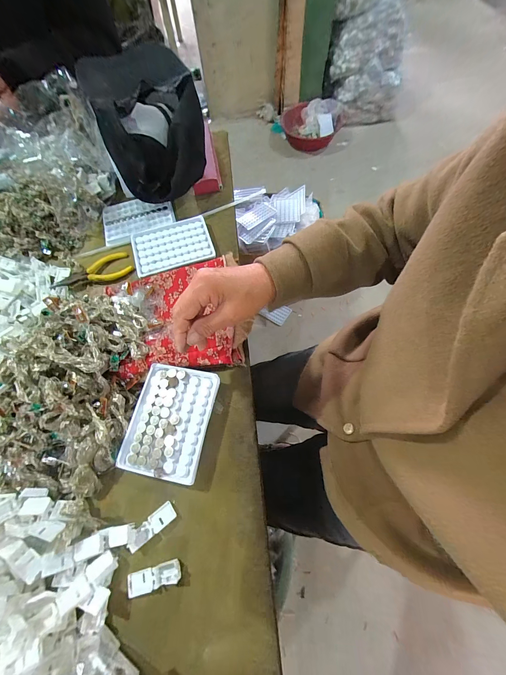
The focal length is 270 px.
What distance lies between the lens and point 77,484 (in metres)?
0.302

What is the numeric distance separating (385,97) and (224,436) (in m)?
1.990

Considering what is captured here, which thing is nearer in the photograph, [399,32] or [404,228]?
[404,228]

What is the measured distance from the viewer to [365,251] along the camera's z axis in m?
0.312

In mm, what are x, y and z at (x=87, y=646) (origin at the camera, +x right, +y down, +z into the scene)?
(-155, 290, 250)

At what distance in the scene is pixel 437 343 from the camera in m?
0.211

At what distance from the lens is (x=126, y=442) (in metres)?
0.319

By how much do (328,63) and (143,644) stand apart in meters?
2.075

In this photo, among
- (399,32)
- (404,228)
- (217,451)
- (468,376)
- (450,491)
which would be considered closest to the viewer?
(468,376)

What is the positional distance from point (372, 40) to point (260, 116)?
644 millimetres

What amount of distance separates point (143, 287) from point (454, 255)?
1.248ft

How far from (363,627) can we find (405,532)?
76.5cm

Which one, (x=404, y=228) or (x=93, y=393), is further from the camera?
(x=93, y=393)

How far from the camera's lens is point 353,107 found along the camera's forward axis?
149.2cm

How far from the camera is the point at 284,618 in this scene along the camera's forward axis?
773 mm

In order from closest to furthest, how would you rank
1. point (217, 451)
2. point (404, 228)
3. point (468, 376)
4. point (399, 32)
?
point (468, 376)
point (404, 228)
point (217, 451)
point (399, 32)

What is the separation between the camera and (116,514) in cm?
30.8

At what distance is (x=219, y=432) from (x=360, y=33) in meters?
1.917

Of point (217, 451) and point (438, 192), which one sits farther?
point (217, 451)

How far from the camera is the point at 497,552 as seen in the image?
0.160 metres

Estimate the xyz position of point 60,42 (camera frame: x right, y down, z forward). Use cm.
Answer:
(-41.6, -63.6, 57.5)

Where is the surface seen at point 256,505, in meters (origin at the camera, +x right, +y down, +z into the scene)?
(0.004, 0.193, 0.306)

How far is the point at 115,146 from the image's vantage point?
405mm
